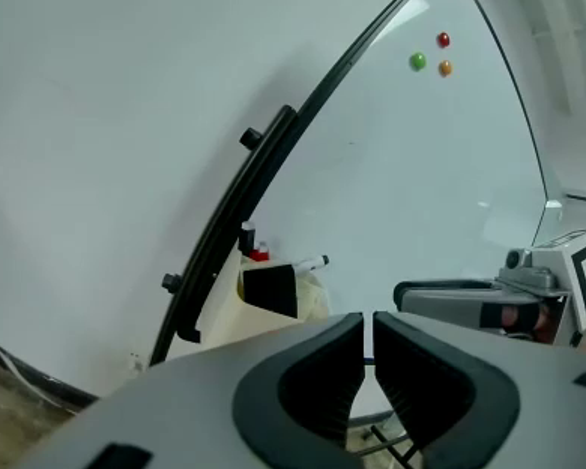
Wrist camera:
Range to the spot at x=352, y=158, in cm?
30.3cm
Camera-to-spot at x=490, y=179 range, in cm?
42.5cm
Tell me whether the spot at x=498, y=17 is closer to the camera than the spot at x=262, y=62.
no
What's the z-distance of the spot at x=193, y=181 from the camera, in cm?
26.4cm
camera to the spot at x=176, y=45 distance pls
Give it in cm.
21.1cm
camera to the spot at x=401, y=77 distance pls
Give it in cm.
28.2cm
